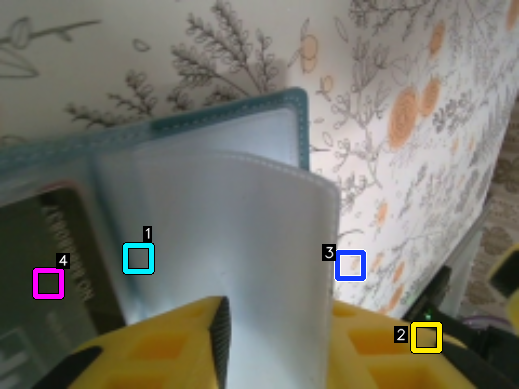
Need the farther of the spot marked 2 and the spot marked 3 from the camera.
spot marked 3
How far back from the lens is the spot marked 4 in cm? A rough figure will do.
7
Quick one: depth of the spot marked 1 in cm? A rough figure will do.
9
